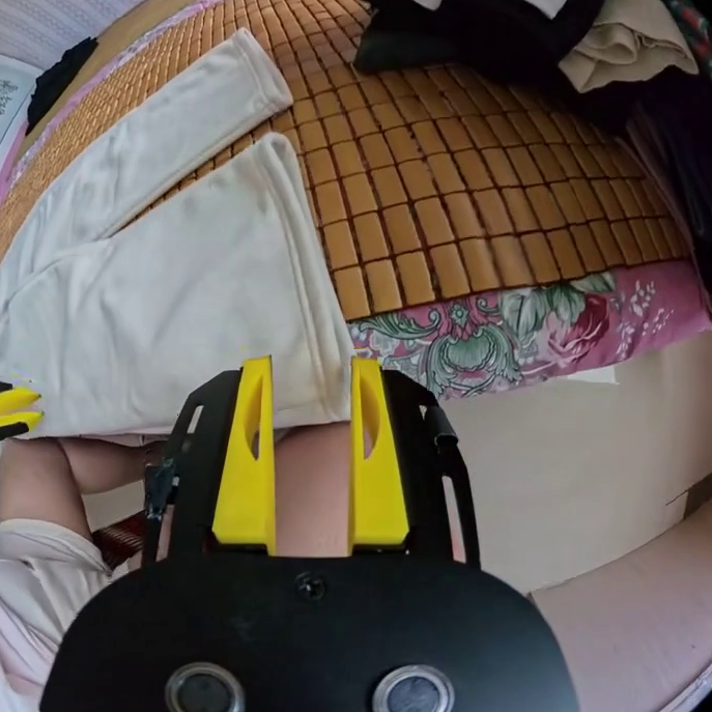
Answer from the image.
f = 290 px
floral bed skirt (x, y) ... (518, 318)
